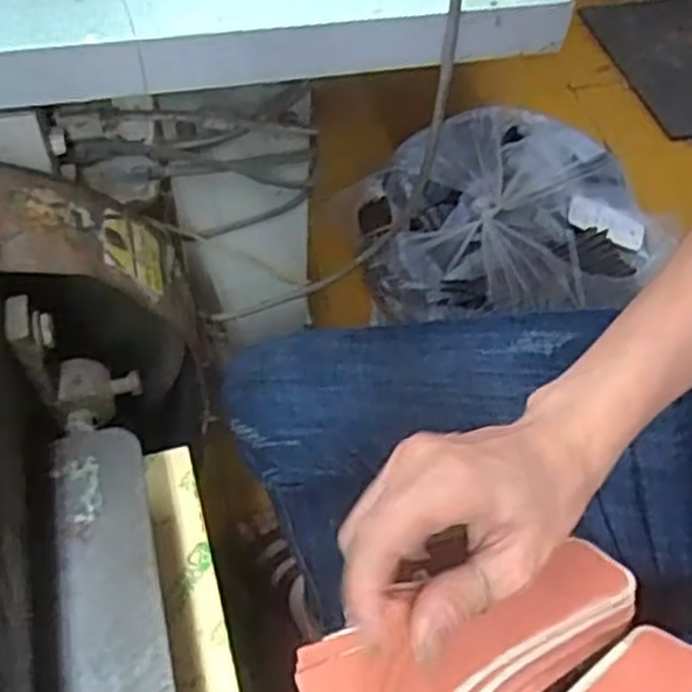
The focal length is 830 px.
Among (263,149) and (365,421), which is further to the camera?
(263,149)

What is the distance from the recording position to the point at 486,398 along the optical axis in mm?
546

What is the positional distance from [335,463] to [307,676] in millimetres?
272

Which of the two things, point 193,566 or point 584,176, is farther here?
point 584,176

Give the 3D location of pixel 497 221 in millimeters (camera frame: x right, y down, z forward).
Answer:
(194, -162, 1046)

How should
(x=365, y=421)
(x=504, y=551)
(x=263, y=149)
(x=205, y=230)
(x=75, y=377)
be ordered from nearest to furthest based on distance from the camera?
1. (x=504, y=551)
2. (x=75, y=377)
3. (x=365, y=421)
4. (x=263, y=149)
5. (x=205, y=230)

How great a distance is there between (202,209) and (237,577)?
0.465 metres

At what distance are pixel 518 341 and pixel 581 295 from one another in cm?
45.2

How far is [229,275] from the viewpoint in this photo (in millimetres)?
785

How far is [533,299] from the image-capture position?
971 mm

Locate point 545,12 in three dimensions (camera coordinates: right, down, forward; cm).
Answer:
(11.7, -19.7, 46.8)

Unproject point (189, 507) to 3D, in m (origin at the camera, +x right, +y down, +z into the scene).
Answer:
(-0.101, 0.102, 0.551)

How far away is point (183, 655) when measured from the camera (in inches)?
19.91

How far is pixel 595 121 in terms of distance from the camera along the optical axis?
5.095 ft

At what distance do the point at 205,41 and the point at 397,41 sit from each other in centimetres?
11.0

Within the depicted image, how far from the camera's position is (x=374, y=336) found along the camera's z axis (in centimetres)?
61.7

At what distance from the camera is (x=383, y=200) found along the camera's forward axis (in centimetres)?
117.4

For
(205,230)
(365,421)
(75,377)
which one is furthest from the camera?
(205,230)

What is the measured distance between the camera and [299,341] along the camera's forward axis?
648 mm

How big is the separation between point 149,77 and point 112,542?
254 millimetres

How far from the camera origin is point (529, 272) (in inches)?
39.32

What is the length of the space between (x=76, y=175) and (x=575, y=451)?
1.202 feet
